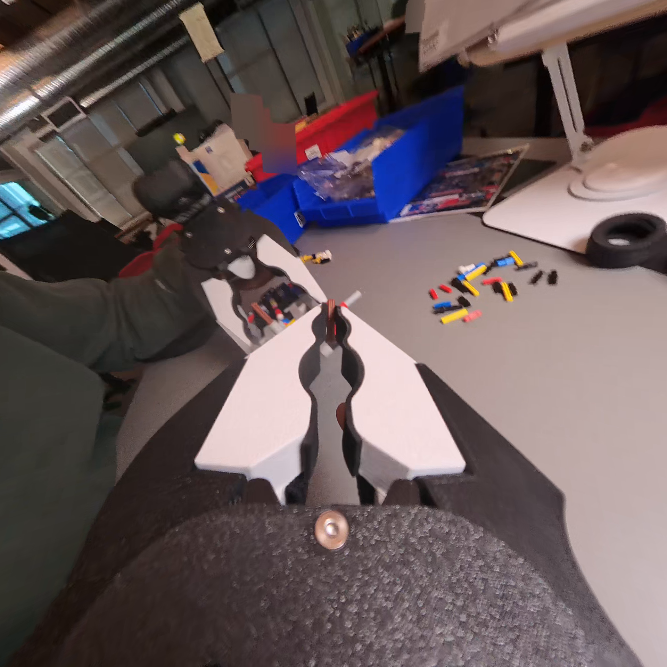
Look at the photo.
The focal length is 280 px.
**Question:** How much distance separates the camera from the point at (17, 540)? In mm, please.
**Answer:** Roughly 229 millimetres.

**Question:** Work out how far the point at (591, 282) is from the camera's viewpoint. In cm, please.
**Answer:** Roughly 22.6 centimetres.

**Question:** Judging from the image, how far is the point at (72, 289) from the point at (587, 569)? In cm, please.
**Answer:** Roughly 56.8 centimetres.

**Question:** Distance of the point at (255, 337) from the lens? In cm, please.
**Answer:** Roughly 29.3 centimetres.

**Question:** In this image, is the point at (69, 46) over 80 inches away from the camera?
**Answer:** Yes.

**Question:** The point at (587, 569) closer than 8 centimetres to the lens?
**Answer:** No.

